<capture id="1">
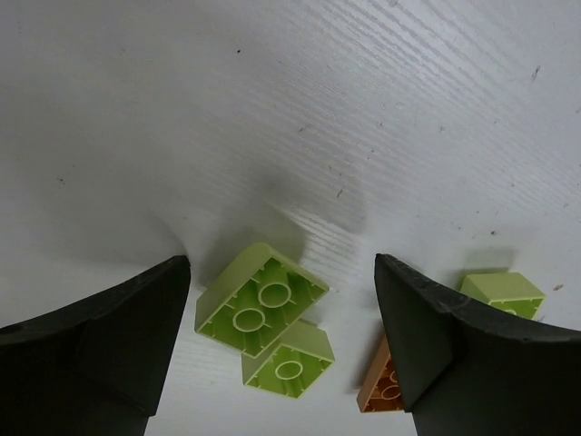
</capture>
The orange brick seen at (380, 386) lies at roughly 0.205 m from the camera.
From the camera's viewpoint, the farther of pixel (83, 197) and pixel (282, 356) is pixel (282, 356).
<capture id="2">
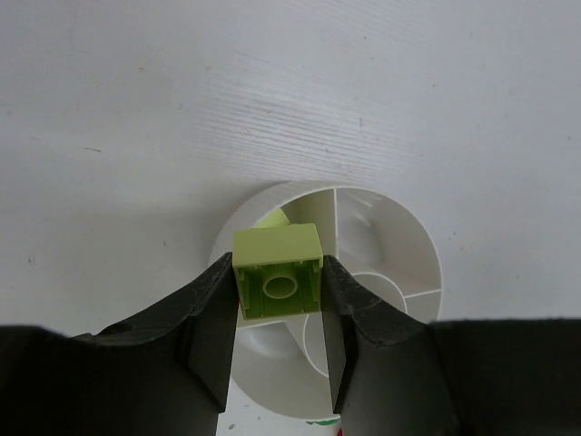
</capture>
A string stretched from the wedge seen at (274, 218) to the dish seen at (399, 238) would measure 0.088 m.
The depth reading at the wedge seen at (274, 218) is 0.212 m.
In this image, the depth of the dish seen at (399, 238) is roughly 0.238 m.
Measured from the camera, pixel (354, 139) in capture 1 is 0.135 m away.
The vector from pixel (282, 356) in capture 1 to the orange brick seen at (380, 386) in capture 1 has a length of 0.077 m.
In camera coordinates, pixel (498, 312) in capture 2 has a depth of 0.379 m.
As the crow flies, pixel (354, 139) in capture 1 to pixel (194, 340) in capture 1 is 0.120 m.
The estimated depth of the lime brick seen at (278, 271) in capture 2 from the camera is 0.137 m.
